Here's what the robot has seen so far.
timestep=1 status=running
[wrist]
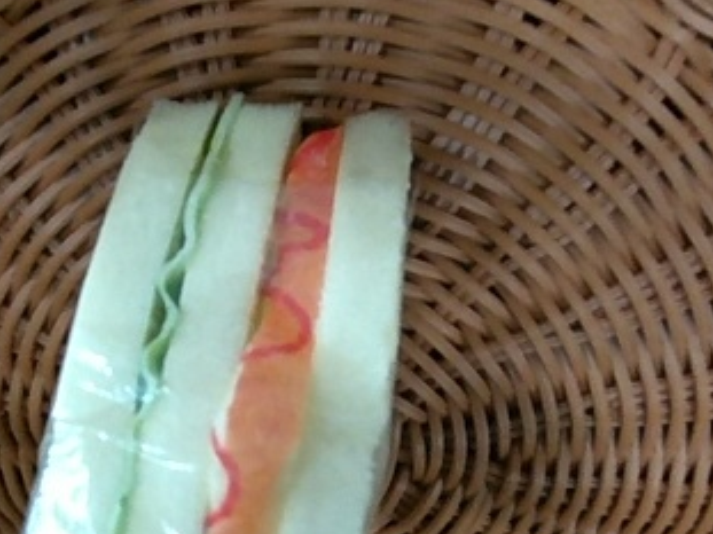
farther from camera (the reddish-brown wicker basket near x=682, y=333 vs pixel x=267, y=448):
reddish-brown wicker basket near x=682, y=333
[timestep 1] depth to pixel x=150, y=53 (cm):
16.9
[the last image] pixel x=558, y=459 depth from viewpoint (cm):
19.5
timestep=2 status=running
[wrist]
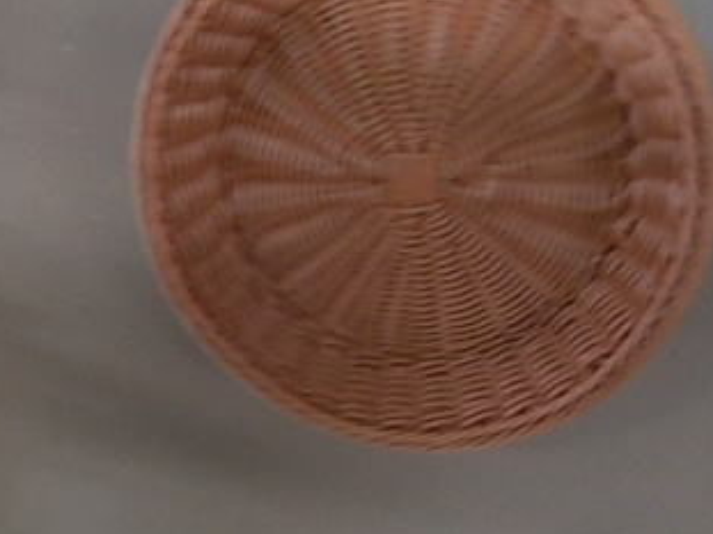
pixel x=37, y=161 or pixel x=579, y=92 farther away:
pixel x=37, y=161
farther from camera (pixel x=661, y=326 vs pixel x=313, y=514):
pixel x=313, y=514
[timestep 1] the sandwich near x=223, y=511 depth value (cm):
12.4
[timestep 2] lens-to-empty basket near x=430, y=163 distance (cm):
48.7
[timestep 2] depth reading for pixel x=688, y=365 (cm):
51.0
